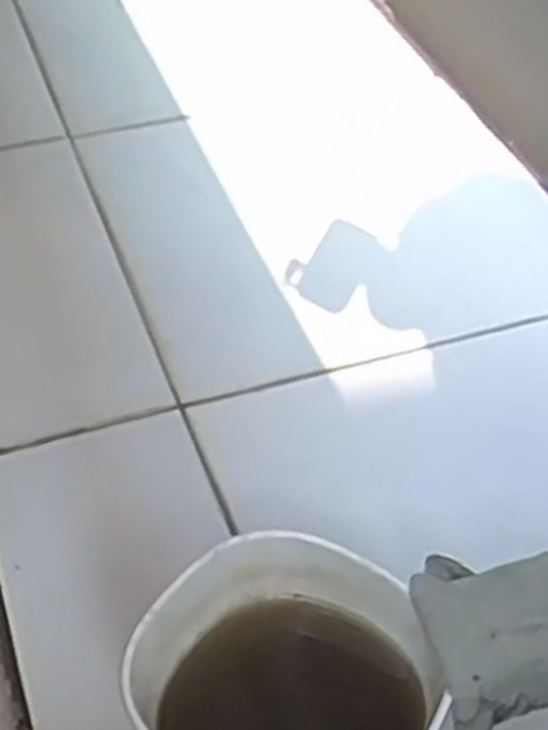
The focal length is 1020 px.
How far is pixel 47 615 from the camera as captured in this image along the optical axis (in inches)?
24.56

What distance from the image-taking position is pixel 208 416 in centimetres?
74.6

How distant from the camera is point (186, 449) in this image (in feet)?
2.381

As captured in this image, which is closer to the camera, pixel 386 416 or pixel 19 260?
pixel 386 416

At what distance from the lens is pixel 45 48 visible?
3.683 feet

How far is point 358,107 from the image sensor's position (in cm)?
130.1

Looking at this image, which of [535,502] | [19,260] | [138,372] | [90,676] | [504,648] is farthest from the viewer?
[19,260]

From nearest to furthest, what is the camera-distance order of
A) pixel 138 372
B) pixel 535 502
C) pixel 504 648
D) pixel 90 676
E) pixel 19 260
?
1. pixel 504 648
2. pixel 90 676
3. pixel 535 502
4. pixel 138 372
5. pixel 19 260

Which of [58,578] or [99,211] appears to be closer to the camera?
[58,578]

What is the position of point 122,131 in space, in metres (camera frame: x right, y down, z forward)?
(-0.141, -0.216, 0.999)

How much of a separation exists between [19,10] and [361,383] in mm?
681

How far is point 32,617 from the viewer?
2.040ft

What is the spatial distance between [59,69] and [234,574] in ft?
2.378

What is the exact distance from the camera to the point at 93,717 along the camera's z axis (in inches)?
22.39

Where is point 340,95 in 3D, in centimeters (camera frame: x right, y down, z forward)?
(8.6, -33.8, 133.4)

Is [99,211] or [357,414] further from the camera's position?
[99,211]

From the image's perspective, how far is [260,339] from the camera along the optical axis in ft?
2.678

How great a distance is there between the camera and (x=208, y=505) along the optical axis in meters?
0.692

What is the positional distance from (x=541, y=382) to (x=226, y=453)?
0.809ft

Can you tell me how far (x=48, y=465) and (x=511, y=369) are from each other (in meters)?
0.350

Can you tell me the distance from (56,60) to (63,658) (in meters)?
0.702

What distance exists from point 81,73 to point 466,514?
631mm

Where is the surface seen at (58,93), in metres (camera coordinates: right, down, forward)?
(-0.213, -0.267, 1.067)
